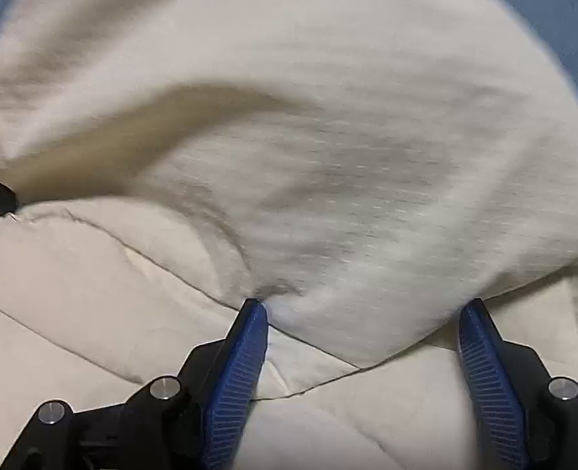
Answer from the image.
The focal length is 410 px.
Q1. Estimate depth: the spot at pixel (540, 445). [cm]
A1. Approximately 5.8 centimetres

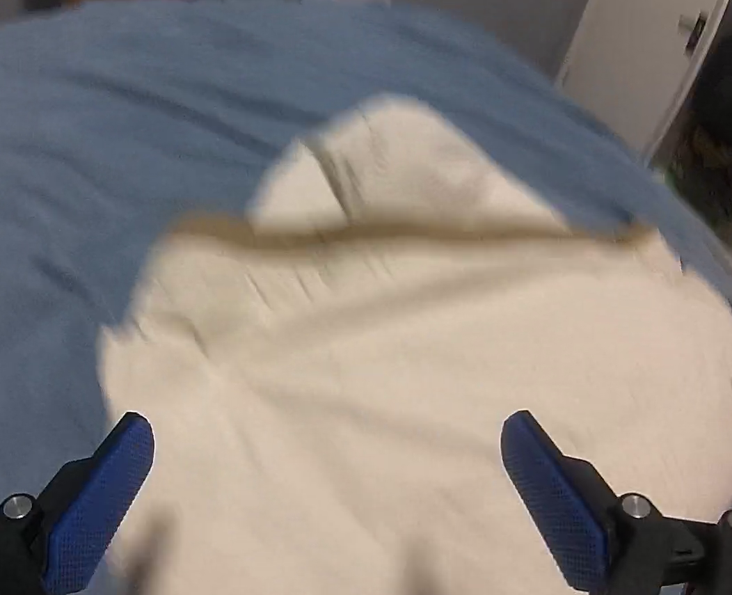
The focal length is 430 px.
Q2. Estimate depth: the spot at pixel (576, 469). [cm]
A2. Approximately 8.1 centimetres

